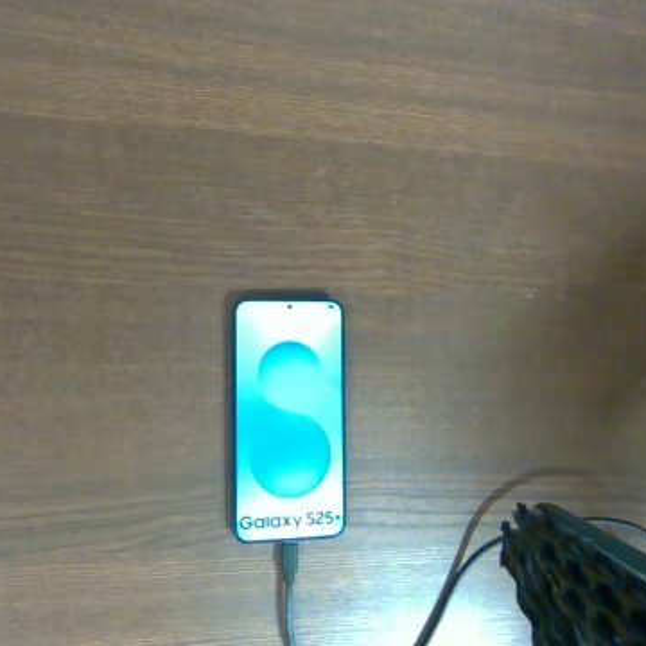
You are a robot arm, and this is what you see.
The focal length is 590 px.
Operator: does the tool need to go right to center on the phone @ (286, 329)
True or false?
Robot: True.
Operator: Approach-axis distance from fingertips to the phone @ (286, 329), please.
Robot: Roughly 276 mm.
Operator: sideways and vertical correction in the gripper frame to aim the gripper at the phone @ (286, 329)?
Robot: Right by 21 mm, then down by 102 mm.
